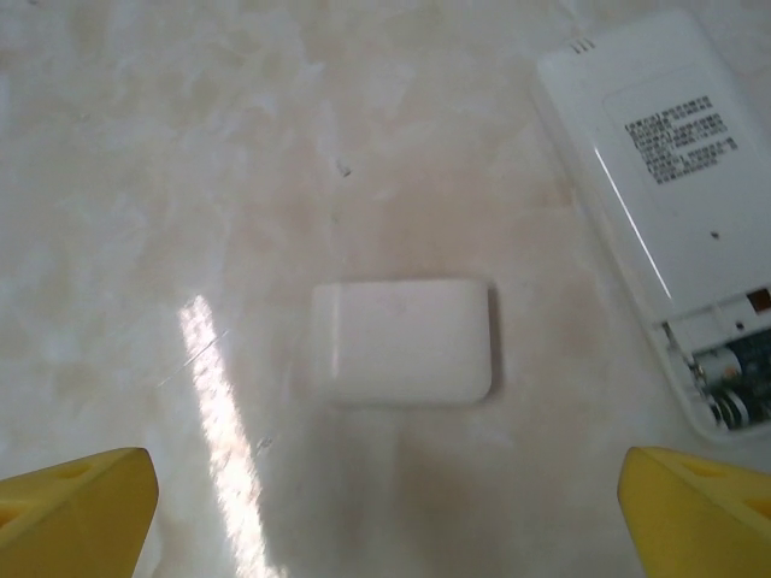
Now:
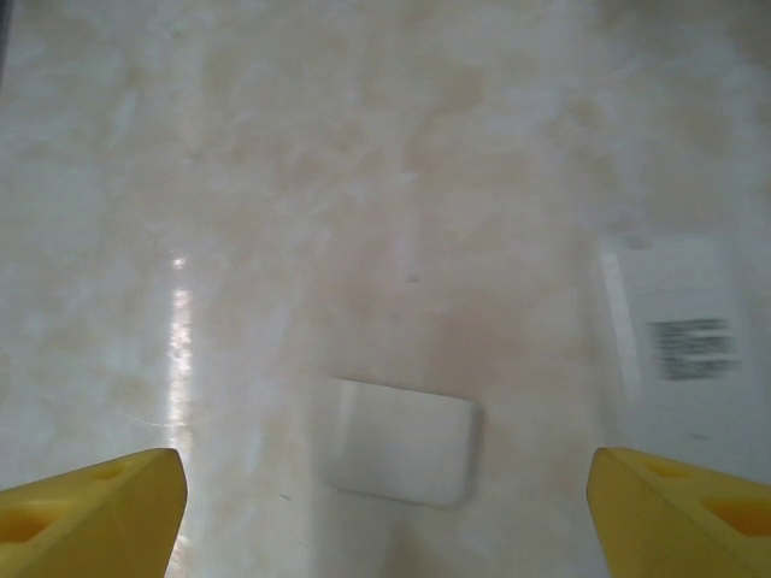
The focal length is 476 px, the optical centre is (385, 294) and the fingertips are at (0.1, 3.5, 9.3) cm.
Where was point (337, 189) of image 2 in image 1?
[242, 105]
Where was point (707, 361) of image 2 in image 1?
[699, 149]
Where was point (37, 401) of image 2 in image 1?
out of view
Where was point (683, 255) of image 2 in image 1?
[641, 42]
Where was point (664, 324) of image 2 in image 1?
[639, 123]
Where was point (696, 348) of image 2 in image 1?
[682, 139]
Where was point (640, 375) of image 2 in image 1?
[633, 186]
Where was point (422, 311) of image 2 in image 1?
[367, 202]
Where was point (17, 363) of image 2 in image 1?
out of view
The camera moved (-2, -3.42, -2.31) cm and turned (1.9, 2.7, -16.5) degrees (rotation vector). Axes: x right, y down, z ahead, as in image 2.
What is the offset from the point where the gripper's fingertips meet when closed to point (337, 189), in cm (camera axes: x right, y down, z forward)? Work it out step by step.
In image 1: (242, 105)
Lens distortion: small
With the camera's turn undone = (242, 105) rotated by (-1.9, -2.7, 16.5) degrees = (277, 85)
Parallax in y = 85 - 189 = -104 px
Pixels from centre = 85 - 294 = -209 px
Depth = (focal length × move down - pixels from centre × move ahead) / parallax = (476 × (-3.42) - (-209) × (-2.31)) / (-104) = (-1627.92 - 482.79) / (-104) = -2110.71 / (-104) = 20.3 cm
Right of the camera = (x - centre x) × depth / focal length = (337 - 385) × 20.3 / 476 = -2.0 cm
Down from the camera = (y - centre y) × depth / focal length = (189 - 294) × 20.3 / 476 = -4.5 cm
From the fingertips = (right, down, depth) - fingertips = (-2.0, -4.5, 20.3) - (0.1, 3.5, 9.3) = (-2.1, -8.0, 11.0) cm
Would closing now pinch that exact spot? no
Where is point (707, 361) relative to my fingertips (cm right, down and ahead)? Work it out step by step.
In image 1: (699, 149)
Lens distortion: small
With the camera's turn undone = (699, 149) rotated by (-1.9, -2.7, 16.5) degrees = (691, 258)
Parallax in y = 258 - 361 = -103 px
Pixels from centre = 258 - 294 = -36 px
Depth = (focal length × move down - pixels from centre × move ahead) / parallax = (476 × (-3.42) - (-36) × (-2.31)) / (-103) = (-1627.92 - 83.16) / (-103) = -1711.08 / (-103) = 16.6 cm
Right of the camera ≈ 11.4 cm
Down from the camera ≈ 2.4 cm
From the fingertips = (right, down, depth) - fingertips = (11.4, 2.4, 16.6) - (0.1, 3.5, 9.3) = (11.3, -1.1, 7.3) cm
Would closing now pinch that exact spot? no
